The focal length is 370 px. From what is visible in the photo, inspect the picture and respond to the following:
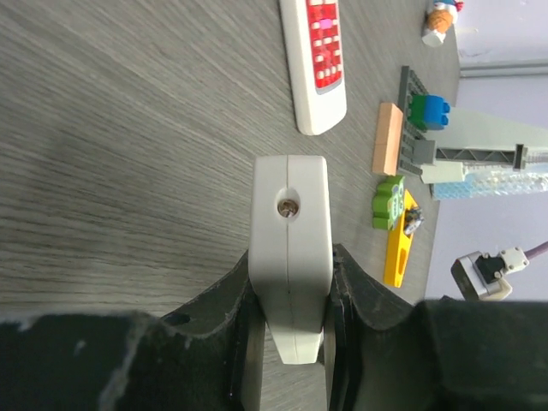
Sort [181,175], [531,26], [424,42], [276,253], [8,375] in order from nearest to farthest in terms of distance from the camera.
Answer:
1. [8,375]
2. [276,253]
3. [181,175]
4. [424,42]
5. [531,26]

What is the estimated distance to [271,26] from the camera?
217 mm

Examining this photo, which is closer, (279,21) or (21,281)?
(21,281)

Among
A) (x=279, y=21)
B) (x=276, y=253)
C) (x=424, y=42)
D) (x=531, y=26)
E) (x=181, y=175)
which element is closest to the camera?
(x=276, y=253)

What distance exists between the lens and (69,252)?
13.6 centimetres

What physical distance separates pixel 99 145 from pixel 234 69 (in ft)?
0.277

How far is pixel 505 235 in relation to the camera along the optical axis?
0.750 m

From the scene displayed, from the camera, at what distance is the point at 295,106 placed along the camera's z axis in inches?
9.58

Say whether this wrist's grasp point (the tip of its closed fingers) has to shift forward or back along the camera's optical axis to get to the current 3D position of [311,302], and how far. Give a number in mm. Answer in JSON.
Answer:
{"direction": "back", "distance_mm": 46}

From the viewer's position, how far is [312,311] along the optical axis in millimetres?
109

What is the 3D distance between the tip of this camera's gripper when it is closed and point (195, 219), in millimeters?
61

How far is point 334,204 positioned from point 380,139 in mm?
114

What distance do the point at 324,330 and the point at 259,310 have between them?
29mm

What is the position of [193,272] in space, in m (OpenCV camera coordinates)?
(-0.039, 0.033, 0.187)

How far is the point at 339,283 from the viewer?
101 mm

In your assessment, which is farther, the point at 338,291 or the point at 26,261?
the point at 26,261

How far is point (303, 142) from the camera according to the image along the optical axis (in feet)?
0.865

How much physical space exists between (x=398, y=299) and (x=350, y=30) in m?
0.280

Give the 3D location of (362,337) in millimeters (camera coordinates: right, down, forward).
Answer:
(16, 24, 66)

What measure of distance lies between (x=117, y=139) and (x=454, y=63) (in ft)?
2.619

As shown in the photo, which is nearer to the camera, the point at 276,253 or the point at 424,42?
the point at 276,253

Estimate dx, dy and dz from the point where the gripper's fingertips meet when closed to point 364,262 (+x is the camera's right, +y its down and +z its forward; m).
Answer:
(0.091, 0.045, 0.256)

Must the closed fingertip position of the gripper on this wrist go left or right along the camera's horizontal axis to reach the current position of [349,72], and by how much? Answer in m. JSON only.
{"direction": "right", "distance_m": 0.055}

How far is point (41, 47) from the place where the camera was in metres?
0.122

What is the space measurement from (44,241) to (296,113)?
0.166 m

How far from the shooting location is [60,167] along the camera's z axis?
0.130 m

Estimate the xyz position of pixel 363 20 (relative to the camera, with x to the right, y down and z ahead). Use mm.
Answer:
(82, -169, 329)
